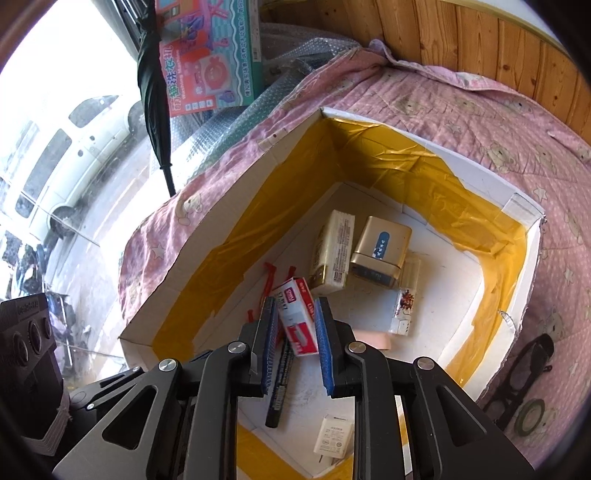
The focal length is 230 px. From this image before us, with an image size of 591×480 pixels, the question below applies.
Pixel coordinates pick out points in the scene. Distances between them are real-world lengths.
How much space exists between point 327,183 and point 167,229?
26.8 cm

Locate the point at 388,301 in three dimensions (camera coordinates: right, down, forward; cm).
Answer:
(9.9, 5.8, 21.4)

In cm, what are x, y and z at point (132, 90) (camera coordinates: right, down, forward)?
(-280.2, -270.0, 252.2)

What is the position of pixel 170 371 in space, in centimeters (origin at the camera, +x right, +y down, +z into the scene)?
(-4.3, 4.4, 6.2)

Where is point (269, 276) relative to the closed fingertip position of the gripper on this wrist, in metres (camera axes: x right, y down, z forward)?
(-0.029, 0.001, 0.135)

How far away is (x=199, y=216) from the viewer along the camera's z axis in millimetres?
339

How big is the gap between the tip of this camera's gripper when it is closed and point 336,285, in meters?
0.074

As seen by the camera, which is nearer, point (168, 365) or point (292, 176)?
point (168, 365)

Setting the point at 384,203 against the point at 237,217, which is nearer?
the point at 237,217

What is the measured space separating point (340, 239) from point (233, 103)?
471 mm

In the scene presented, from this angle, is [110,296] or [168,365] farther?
[110,296]

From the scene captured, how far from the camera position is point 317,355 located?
0.702 feet

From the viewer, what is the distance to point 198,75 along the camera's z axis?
42.8 cm

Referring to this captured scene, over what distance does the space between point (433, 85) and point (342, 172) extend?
334mm

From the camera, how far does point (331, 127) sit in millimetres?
206

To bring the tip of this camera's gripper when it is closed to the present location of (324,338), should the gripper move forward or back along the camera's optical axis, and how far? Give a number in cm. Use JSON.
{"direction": "back", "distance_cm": 3.9}

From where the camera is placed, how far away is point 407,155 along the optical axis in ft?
0.549

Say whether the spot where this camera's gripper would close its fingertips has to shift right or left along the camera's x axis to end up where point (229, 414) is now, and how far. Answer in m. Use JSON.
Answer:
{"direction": "left", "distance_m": 0.019}

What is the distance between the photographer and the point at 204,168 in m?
0.411

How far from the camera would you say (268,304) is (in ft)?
0.365

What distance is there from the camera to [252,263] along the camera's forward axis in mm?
253

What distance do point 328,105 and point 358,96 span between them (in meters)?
0.062

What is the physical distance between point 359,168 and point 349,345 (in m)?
0.208

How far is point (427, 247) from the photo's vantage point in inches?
8.71

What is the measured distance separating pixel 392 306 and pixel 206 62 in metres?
0.631

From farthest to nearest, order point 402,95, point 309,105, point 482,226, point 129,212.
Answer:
point 129,212, point 309,105, point 402,95, point 482,226

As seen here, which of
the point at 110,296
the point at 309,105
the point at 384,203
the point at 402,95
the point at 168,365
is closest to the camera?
the point at 168,365
